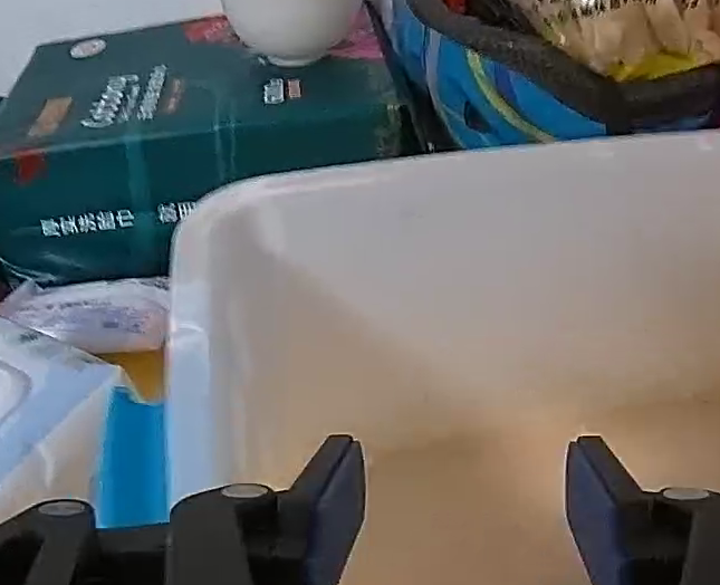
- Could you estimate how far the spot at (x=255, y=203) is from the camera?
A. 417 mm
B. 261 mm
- B. 261 mm
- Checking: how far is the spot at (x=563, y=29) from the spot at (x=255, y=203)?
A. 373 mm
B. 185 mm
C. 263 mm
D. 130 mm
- C. 263 mm
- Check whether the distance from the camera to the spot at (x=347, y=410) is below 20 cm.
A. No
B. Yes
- A. No
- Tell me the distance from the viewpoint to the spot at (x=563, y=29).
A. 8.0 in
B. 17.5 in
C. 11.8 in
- B. 17.5 in
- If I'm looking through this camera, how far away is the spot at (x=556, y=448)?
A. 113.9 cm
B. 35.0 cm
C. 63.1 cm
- B. 35.0 cm
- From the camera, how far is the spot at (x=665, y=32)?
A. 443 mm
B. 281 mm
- A. 443 mm
